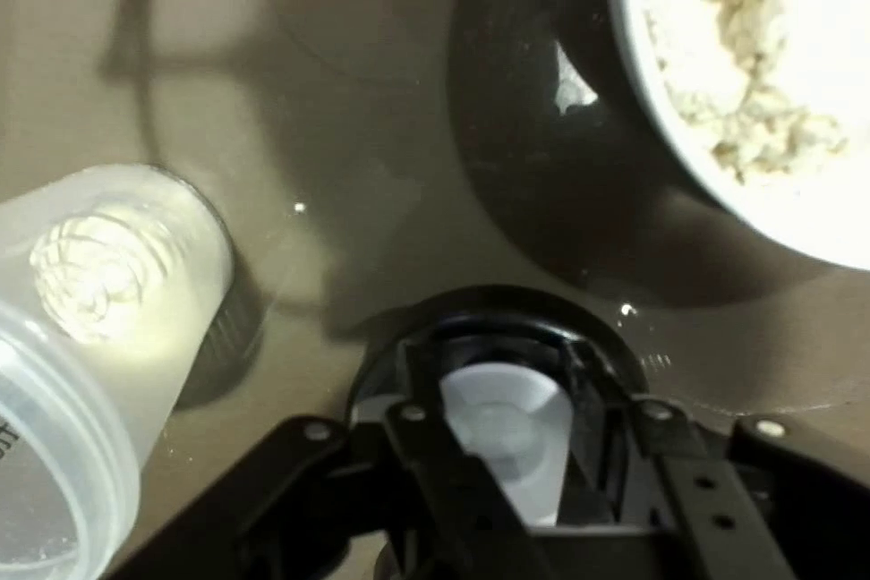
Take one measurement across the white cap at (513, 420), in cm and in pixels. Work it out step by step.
Real size ~ 4.0 cm
Opposite edges: (468, 366), (563, 480)
Size in pixels = sqrt((563 - 468)**2 + (480 - 366)**2) = 148 px
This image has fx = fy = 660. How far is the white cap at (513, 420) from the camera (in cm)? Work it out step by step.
Distance = focal length * real size / size in pixels = 660 * 4.0 / 148 = 17.8 cm
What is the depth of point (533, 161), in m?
0.230
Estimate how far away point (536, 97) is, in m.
0.220
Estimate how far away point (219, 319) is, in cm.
26.8
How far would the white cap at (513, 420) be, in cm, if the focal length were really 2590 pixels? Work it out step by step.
Distance = focal length * real size / size in pixels = 2590 * 4.0 / 148 = 70.0 cm
